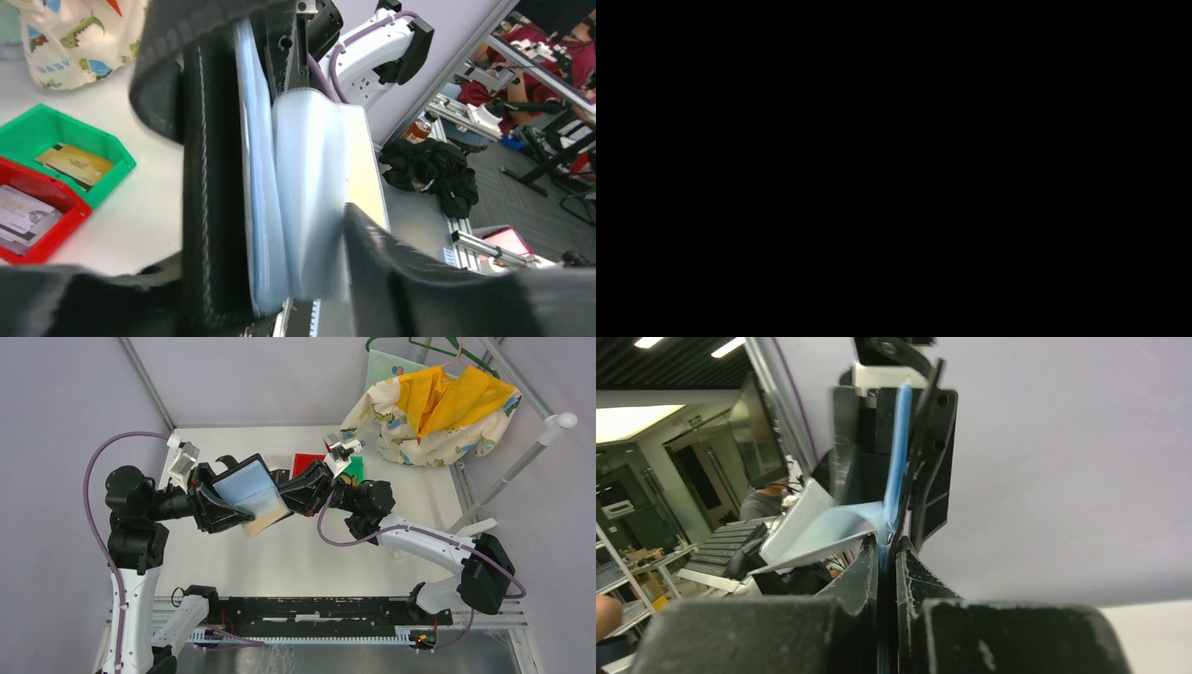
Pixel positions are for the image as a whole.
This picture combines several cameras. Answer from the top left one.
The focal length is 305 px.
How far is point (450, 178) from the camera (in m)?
0.92
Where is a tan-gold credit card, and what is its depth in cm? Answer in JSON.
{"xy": [74, 162], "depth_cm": 54.7}
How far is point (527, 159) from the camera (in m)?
3.58
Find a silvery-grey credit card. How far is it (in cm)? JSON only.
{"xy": [21, 210], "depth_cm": 45.9}
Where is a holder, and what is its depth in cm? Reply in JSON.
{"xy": [264, 176], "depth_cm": 10.3}
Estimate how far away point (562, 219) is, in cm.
295.7
